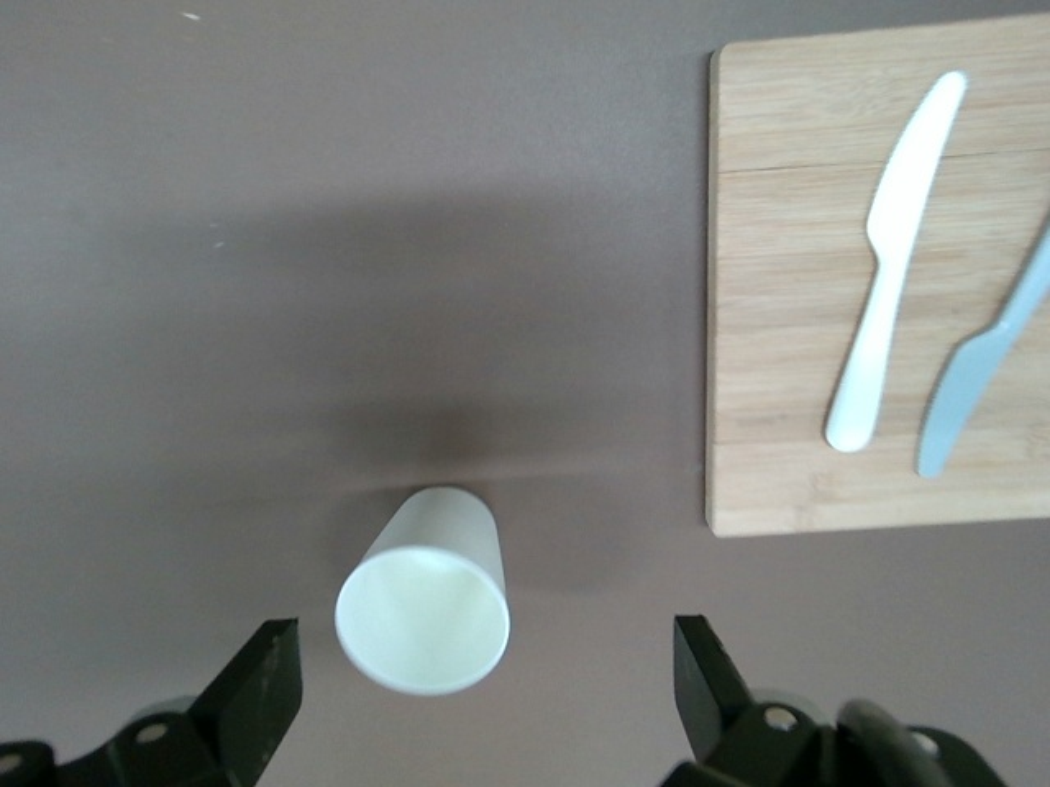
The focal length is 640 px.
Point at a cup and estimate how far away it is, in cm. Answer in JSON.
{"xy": [420, 607], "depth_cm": 32.4}
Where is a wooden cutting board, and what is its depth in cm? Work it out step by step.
Position in the image: (811, 113)
Edges: (709, 275), (1014, 275)
Apparent span = 1014 - 709 = 305 px
True span ≈ 14.3 cm
Depth = focal length × true span / apparent span = 640 × 14.3 / 305 = 30.0 cm
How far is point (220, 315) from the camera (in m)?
0.318
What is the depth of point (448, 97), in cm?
28.6
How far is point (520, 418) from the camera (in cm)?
33.4
